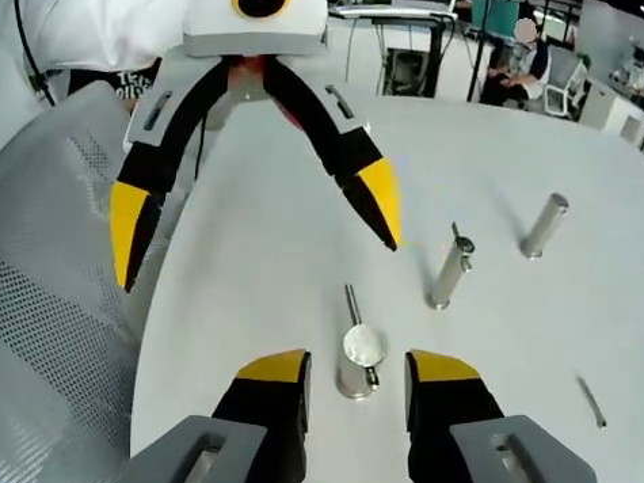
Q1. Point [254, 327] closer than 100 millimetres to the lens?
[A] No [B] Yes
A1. A

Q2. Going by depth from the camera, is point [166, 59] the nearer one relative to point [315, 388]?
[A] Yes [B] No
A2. A

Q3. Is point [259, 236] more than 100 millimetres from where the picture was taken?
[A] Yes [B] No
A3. A

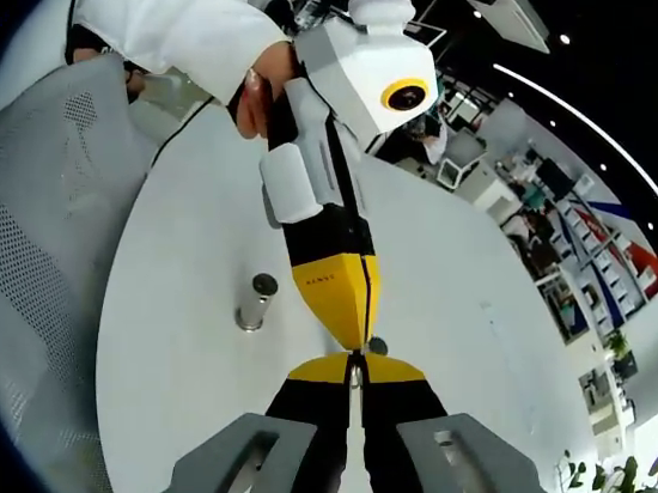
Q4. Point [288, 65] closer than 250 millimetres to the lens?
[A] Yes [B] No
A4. A

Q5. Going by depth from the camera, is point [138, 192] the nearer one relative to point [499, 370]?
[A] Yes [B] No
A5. A

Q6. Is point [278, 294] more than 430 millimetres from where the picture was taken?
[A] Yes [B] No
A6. B

